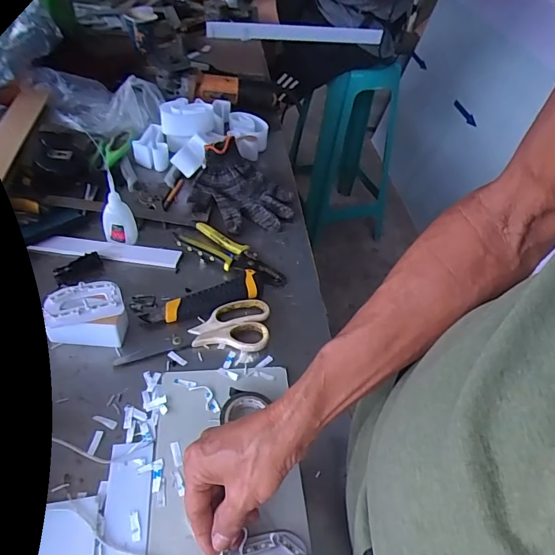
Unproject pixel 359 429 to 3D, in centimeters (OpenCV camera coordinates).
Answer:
(7.0, 13.1, 37.5)

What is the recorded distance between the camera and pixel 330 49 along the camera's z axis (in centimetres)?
132.7

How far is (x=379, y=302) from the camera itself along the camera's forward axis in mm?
347

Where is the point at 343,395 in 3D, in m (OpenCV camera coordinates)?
(0.051, 0.091, 0.338)

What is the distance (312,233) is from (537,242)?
55.52 inches

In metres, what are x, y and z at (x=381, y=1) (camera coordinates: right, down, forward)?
(0.299, -0.791, 1.248)

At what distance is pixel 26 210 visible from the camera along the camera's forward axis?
636 mm

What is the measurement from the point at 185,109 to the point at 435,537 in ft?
2.42

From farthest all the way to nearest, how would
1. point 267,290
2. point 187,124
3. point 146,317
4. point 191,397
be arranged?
point 187,124
point 267,290
point 146,317
point 191,397

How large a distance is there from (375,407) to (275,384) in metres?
0.14

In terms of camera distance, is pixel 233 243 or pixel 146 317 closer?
pixel 146 317

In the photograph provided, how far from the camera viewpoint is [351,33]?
1.29m

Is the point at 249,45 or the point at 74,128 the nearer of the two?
the point at 74,128

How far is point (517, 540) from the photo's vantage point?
0.19 metres

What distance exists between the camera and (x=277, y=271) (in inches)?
24.35

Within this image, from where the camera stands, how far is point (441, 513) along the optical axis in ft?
0.72

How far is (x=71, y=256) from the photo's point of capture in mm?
611

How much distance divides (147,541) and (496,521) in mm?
300

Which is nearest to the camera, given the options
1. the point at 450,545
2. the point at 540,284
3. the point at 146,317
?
the point at 450,545

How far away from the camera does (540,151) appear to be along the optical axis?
27.7 centimetres

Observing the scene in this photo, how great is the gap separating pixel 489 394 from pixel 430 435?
0.132 ft

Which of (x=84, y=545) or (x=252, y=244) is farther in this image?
(x=252, y=244)

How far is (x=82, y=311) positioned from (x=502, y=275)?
0.42m
